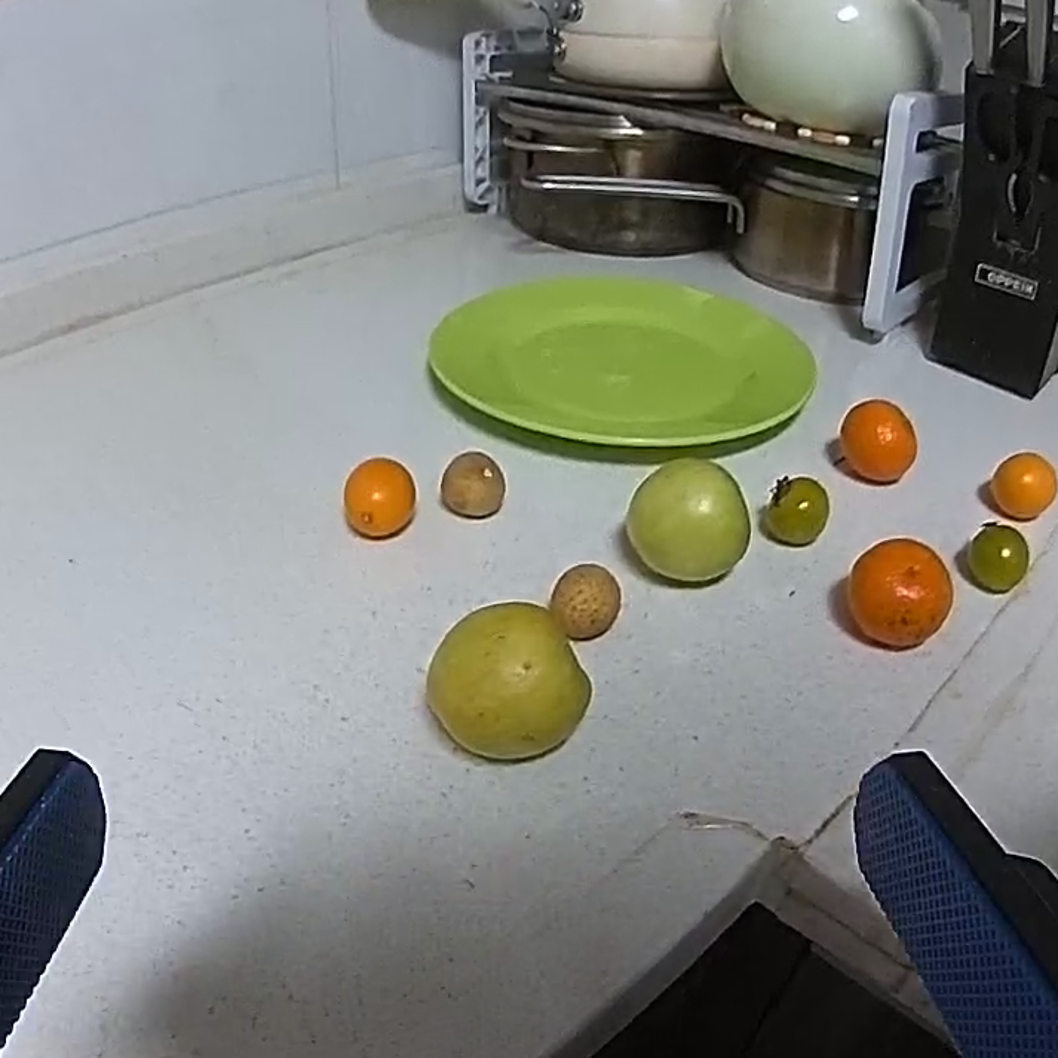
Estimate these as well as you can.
Prompt: With the large orange at (898, 592) as the fixed target, is the bright green plate at (583, 358) moved down or up in the image? Answer in JSON.
Response: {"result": "down"}

Prompt: To sit in the horizontal centre of the image, should the large orange at (898, 592) move right or left? Answer in JSON.
Response: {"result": "left"}

Prompt: In this image, would the large yellow-green fruit at (502, 686) be right or left of the large orange at (898, 592)? Answer in JSON.
Response: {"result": "left"}

Prompt: Is a gripper opening of 0.99 in wide enough to fit around the large yellow-green fruit at (502, 686)? Answer in JSON.
Response: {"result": false}

Prompt: which way does the large orange at (898, 592) need to move to get to the bright green plate at (583, 358)? left or right? Answer in JSON.
Response: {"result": "left"}

Prompt: In camera depth, does carrying the large orange at (898, 592) to the bright green plate at (583, 358) take it farther from the lens or closer to the lens? Answer in JSON.
Response: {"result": "farther"}

